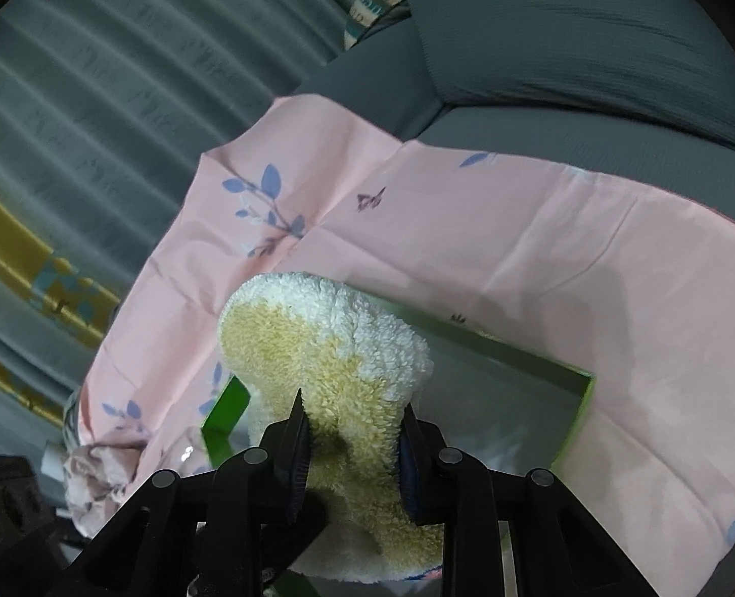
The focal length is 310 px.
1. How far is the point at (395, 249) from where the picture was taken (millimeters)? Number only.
369
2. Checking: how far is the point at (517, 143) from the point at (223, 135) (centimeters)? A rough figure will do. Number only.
86
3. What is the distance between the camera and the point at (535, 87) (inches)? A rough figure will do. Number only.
13
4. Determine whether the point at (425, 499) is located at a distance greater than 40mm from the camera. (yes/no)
Yes
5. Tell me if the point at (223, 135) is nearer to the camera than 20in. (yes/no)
No
